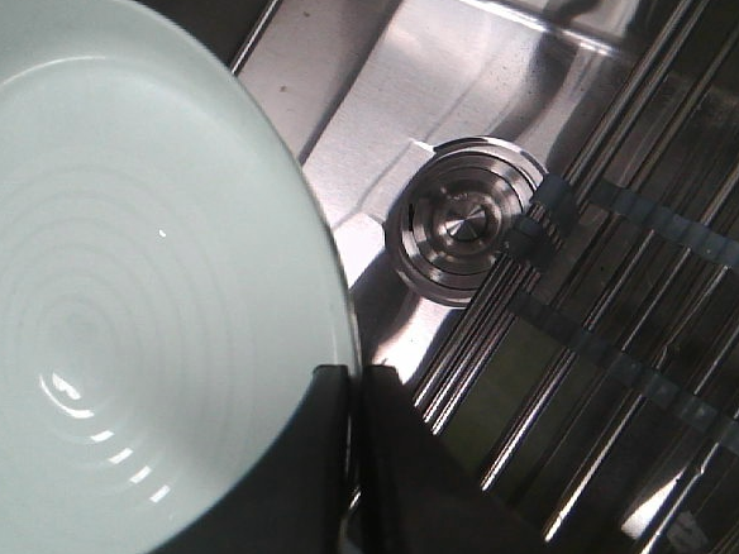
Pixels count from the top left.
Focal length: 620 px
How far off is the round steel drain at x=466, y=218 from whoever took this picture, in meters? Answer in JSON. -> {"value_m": 0.486}
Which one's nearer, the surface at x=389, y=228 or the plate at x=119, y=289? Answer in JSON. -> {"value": "plate at x=119, y=289"}
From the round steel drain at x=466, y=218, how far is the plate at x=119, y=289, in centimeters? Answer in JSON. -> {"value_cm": 36.2}
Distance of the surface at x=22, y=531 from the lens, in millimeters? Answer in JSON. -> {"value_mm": 163}
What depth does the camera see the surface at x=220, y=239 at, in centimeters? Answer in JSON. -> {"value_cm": 14.4}
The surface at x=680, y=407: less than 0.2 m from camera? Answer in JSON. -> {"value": false}
